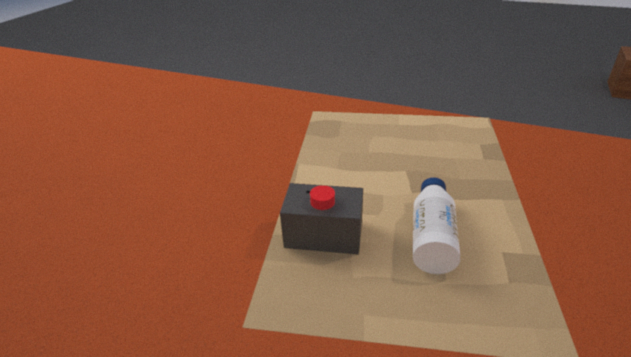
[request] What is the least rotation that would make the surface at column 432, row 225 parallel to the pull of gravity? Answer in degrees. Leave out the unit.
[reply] 75
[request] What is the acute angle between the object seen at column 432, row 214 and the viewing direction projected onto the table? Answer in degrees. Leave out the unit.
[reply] 13
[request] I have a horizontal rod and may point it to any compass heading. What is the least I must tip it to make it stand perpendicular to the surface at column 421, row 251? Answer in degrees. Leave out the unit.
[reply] 0
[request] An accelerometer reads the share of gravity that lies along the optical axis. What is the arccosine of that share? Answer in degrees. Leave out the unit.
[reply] 54
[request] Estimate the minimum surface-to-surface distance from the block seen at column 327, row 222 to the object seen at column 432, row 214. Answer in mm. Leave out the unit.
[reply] 57
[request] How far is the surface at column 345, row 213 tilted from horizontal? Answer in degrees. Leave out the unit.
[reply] 1
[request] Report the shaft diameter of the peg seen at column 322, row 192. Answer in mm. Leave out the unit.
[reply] 27
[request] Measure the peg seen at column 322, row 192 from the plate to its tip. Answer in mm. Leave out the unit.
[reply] 13
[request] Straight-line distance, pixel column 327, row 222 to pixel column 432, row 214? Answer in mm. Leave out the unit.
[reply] 113
